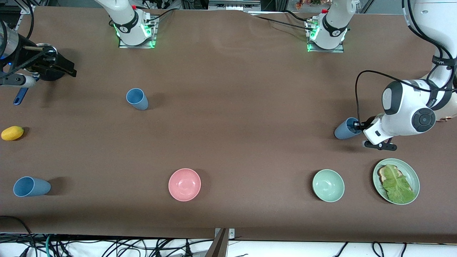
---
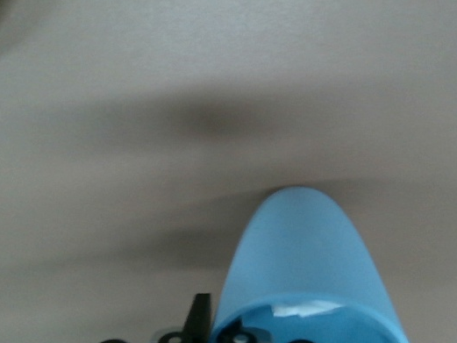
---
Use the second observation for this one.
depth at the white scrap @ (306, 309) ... 182 millimetres.
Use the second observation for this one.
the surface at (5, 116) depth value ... 193 millimetres.
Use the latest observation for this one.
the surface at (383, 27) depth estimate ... 179 millimetres.
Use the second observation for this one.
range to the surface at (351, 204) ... 211 millimetres.
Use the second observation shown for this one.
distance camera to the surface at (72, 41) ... 181 millimetres.
